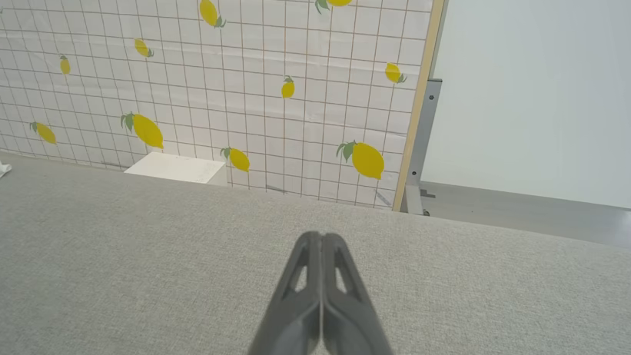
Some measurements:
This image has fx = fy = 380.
Prompt: How much farther away does point (523, 211) sit than point (164, 180)?
Response: 0.599 meters.

Prompt: Depth to point (551, 141), please.
Response: 1.026 meters.

Prompt: Can you measure point (390, 45) to point (89, 18)?
Response: 0.703 meters.

Prompt: Of point (89, 18) and point (388, 5), which is a longer way from the camera?
Response: Point (89, 18).

Prompt: Work out whether point (390, 45) or point (519, 187) is the more distant one.
Response: Point (519, 187).

Prompt: Q: distance between point (551, 141) and point (519, 187)?
Response: 0.152 meters.

